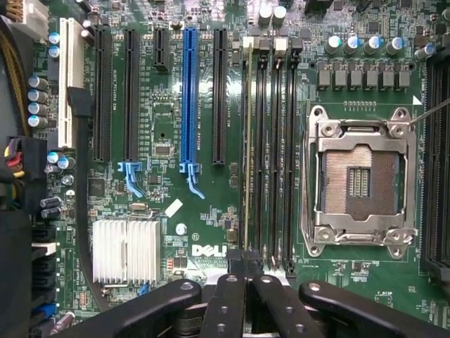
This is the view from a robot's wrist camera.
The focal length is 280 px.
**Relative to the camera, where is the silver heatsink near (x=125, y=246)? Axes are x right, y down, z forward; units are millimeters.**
[-68, 50, 189]

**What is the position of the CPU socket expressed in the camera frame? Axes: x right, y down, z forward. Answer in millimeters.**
[92, 5, 188]

